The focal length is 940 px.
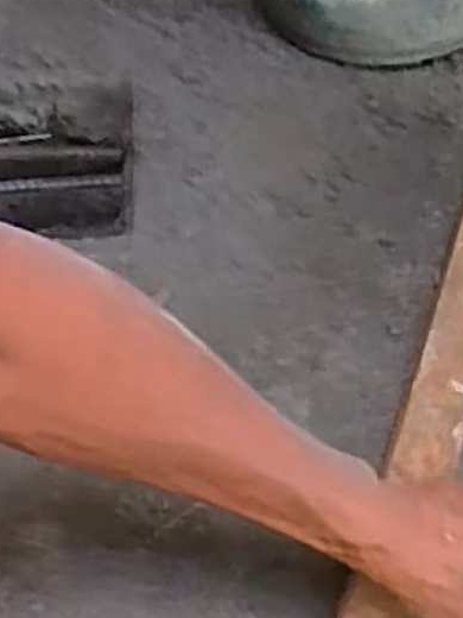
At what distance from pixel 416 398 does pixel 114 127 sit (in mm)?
445

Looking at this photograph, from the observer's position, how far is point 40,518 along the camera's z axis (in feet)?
2.049

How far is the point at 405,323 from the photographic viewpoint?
740mm

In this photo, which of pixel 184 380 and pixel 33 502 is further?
pixel 33 502

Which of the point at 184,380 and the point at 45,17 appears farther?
the point at 45,17

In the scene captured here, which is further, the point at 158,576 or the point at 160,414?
the point at 158,576

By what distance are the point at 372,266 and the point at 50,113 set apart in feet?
1.198

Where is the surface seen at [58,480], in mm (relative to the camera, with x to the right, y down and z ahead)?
(-120, 119, 641)

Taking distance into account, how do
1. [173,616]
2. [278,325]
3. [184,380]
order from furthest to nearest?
[278,325] → [173,616] → [184,380]

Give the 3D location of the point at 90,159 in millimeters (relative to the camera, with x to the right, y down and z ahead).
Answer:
(-139, -146, 919)

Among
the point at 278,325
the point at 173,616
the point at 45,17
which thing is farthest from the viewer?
the point at 45,17

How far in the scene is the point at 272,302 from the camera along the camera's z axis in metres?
0.767

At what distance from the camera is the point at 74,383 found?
361 millimetres

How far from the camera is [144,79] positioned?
943mm

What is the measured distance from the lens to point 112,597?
594mm

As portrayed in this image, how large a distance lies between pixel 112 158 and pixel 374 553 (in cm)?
56.2

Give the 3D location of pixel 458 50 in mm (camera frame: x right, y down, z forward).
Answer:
(228, -260, 960)

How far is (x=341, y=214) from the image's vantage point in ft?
2.686

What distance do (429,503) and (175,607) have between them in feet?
0.622

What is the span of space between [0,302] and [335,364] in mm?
421

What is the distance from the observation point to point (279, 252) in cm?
80.5

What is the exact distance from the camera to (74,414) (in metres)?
0.369

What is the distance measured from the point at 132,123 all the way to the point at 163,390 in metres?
0.602
